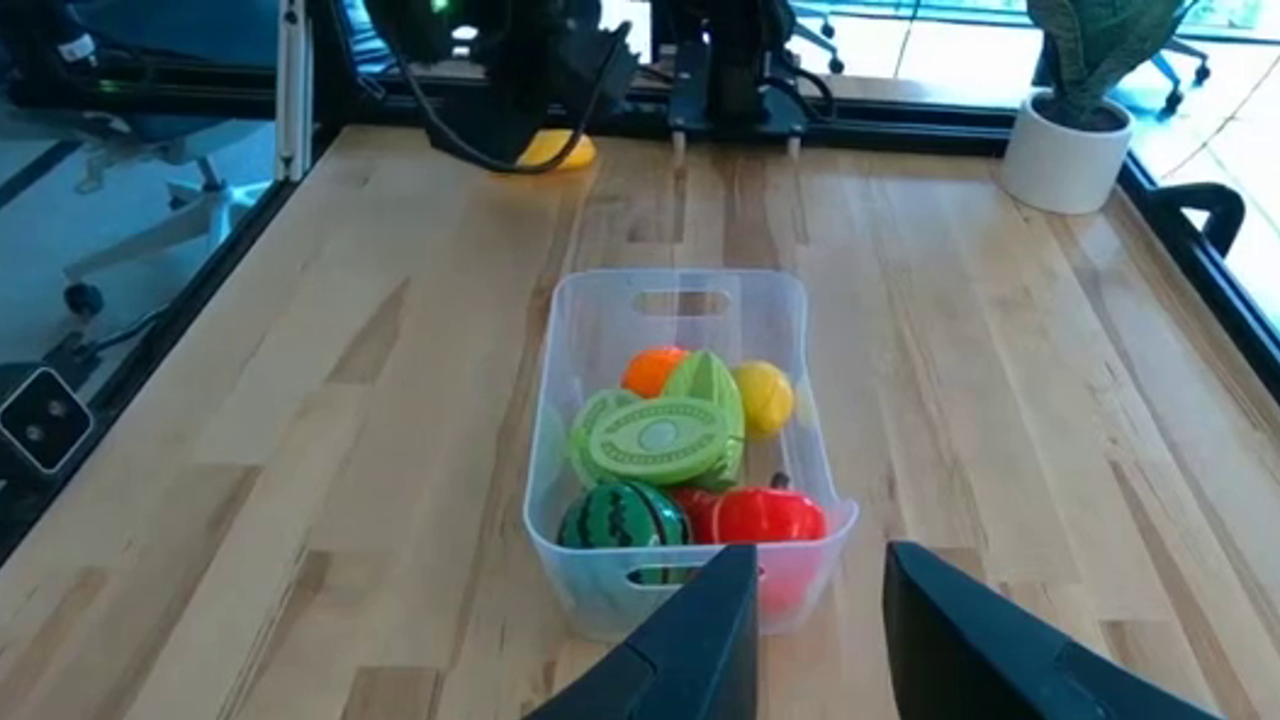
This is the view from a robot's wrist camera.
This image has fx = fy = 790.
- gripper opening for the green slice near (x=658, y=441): 6.7cm
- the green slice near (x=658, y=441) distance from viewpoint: 37.9cm
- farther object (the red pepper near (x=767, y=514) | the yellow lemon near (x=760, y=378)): The yellow lemon
